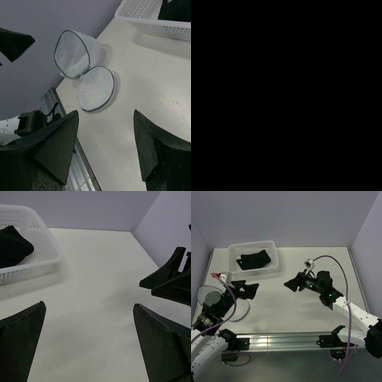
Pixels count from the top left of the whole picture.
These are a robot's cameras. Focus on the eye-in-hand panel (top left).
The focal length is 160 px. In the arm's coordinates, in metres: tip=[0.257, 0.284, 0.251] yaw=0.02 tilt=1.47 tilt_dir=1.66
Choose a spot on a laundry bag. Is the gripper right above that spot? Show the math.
Laundry bag: pixel (96, 88)
Going straight down, the gripper lands at: (181, 156)
Error right in the image ≈ -0.227 m
Error up in the image ≈ 0.252 m
Image right, in the arm's axes = (cos(yaw), sin(yaw)) = (cos(0.02), sin(0.02)) = (1.000, 0.020)
Image up, in the arm's axes = (-sin(yaw), cos(yaw)) = (-0.020, 1.000)
Move = error right × image right + error up × image up = -0.227 × (1.000, 0.020) + 0.252 × (-0.020, 1.000) = (-0.232, 0.247) m
Goal = tip + move = (0.257, 0.284) + (-0.232, 0.247) = (0.025, 0.531) m
Distance to move = √((-0.232)² + 0.247²) = 0.339 m
Lined up (within 0.02 m)? 0.339 ≥ 0.02, so no
